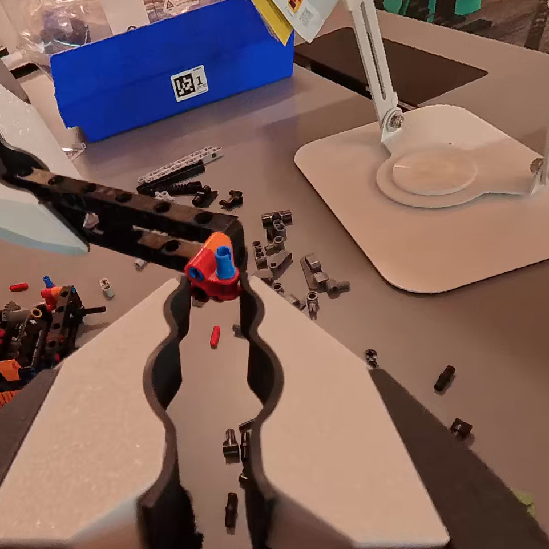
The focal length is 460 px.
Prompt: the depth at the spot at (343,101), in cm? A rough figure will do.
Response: Approximately 54 centimeters

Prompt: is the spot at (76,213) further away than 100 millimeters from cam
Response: Yes

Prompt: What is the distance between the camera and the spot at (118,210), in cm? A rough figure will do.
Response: Approximately 16 centimeters

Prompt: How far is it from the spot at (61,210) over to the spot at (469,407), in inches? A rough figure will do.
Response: Approximately 9 inches

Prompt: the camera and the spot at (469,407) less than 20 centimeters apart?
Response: No

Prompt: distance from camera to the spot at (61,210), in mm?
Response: Approximately 172 millimeters

